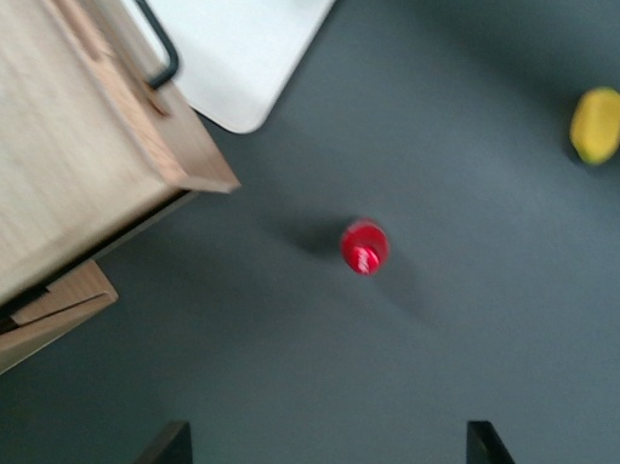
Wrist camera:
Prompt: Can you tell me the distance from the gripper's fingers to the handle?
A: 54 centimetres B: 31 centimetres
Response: B

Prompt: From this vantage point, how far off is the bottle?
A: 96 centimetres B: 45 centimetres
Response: B

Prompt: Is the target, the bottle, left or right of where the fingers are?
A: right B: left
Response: A

